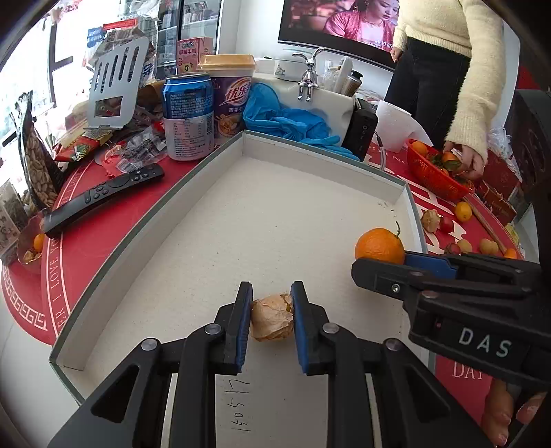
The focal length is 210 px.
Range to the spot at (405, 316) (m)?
about 0.133 meters
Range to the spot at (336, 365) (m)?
about 0.057 meters
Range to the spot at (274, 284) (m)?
about 0.143 meters
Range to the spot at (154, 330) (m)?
about 0.108 meters
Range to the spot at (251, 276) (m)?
about 0.144 meters
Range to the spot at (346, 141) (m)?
about 0.275 meters
